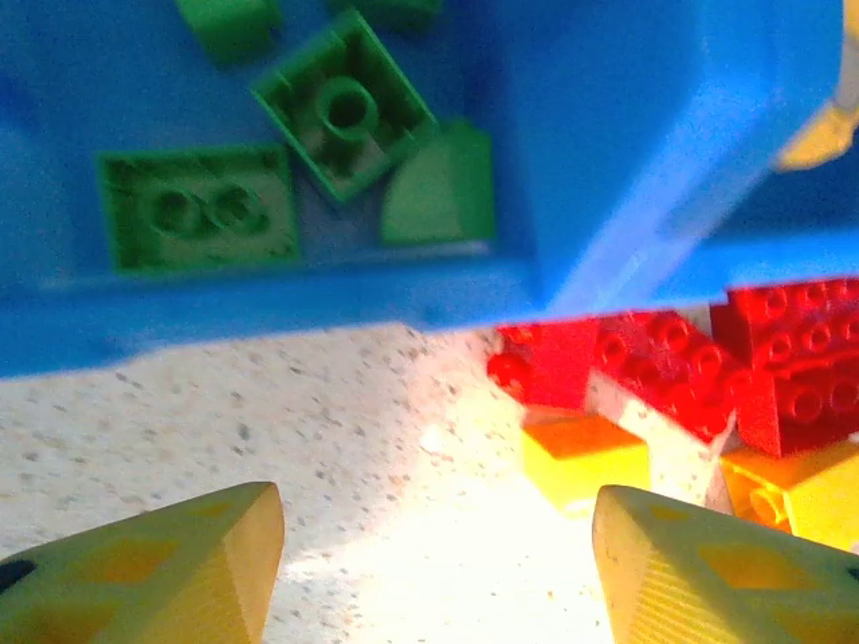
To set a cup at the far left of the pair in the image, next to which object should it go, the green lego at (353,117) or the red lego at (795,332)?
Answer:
the green lego
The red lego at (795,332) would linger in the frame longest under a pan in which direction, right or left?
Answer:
right
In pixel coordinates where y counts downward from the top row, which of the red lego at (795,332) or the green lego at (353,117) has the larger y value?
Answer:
the red lego
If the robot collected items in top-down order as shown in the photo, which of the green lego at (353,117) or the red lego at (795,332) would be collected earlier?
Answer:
the green lego
